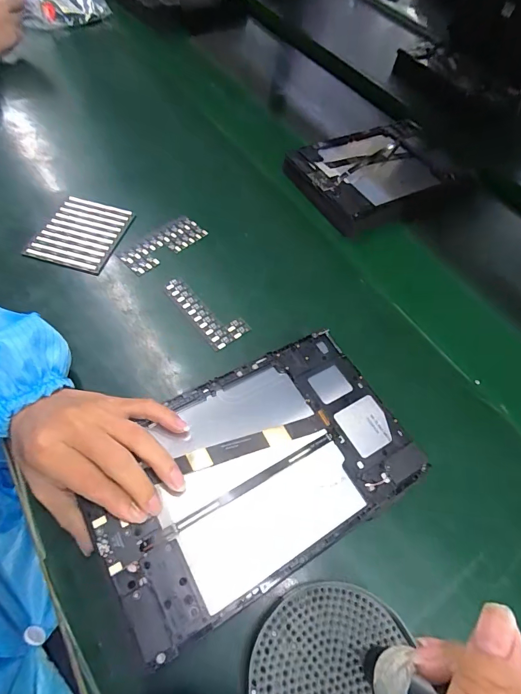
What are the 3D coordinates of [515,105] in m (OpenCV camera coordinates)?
(0.502, -0.475, 0.740)

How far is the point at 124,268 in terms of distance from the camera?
0.409m

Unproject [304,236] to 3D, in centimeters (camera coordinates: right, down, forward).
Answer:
(5.6, -13.8, 47.0)

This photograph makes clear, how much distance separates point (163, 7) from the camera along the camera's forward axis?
75.9 centimetres

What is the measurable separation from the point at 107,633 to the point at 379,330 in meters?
0.337

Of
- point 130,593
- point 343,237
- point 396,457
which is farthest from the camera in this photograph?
point 343,237

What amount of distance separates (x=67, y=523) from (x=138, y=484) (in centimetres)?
6.9

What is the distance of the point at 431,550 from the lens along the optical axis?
294 mm

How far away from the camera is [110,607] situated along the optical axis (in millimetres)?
257

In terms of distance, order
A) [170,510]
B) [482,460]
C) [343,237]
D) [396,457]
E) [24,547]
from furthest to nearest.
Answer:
[343,237] > [24,547] > [482,460] > [396,457] > [170,510]

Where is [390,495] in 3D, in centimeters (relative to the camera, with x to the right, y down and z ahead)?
(10.0, 11.4, 28.6)

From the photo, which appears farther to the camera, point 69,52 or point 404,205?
point 69,52

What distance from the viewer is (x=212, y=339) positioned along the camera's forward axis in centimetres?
37.2

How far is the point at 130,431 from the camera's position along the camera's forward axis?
0.260 metres

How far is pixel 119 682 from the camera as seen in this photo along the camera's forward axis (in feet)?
0.786

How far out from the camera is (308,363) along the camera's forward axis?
0.335 metres

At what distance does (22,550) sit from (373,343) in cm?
40.2

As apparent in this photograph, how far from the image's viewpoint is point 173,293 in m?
0.396

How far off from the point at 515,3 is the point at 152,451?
112.5 cm

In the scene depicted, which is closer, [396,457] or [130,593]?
[130,593]

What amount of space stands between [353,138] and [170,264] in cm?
35.0

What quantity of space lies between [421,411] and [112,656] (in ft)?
1.005

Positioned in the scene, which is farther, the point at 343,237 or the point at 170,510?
the point at 343,237
